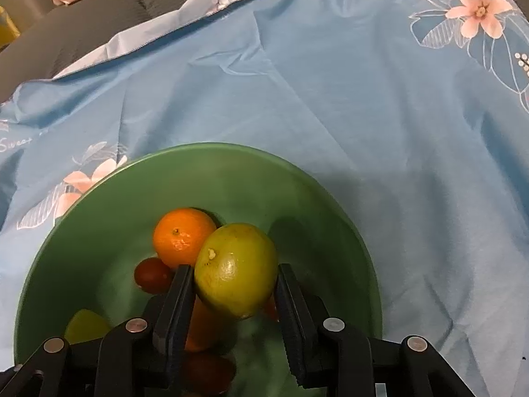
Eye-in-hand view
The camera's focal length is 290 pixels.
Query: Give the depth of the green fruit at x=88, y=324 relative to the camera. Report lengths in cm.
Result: 12.6 cm
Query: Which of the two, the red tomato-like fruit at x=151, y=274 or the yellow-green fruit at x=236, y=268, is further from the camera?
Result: the red tomato-like fruit
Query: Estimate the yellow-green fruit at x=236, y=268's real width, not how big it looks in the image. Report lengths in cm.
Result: 3.1 cm
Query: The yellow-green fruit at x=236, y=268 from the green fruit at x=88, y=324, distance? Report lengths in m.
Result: 0.093 m
